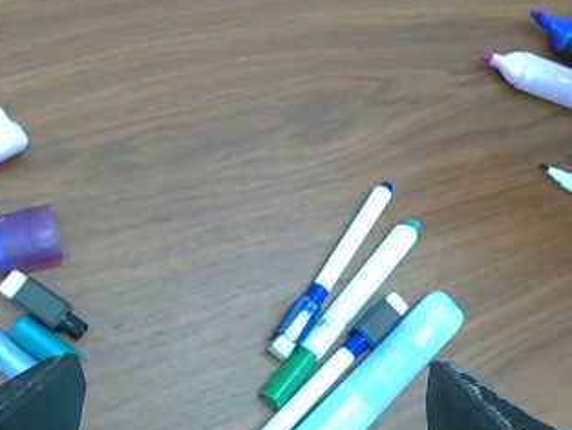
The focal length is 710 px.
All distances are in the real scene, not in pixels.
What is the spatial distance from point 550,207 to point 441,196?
0.070 metres

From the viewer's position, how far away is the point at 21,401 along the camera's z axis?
112mm

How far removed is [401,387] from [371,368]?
1.8 cm

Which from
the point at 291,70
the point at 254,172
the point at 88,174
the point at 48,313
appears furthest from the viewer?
the point at 291,70

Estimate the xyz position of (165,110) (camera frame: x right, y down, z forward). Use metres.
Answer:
(-0.062, -0.053, 0.369)

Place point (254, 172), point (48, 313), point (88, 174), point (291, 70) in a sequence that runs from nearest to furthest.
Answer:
point (48, 313) < point (88, 174) < point (254, 172) < point (291, 70)

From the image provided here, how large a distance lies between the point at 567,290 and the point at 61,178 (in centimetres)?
27.8

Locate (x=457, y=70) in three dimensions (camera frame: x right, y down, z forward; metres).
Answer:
(0.102, -0.086, 0.429)

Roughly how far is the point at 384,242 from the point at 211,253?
0.090 meters

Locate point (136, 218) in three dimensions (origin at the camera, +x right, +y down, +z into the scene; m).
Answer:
(-0.072, 0.002, 0.346)

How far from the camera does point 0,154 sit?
1.064 feet

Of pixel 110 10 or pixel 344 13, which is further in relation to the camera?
pixel 344 13

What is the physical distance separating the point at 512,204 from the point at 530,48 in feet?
0.358

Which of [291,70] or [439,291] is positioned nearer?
[439,291]

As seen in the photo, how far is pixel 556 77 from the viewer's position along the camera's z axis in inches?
16.86

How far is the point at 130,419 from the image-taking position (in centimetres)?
31.4

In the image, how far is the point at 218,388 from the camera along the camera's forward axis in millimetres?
328

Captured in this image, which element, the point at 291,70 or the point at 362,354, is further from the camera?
the point at 291,70

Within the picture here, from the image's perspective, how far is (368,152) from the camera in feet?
1.290

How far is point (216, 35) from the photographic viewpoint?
39.2cm

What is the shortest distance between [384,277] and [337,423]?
0.083m

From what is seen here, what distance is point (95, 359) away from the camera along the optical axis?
0.319 m

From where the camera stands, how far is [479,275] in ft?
1.266
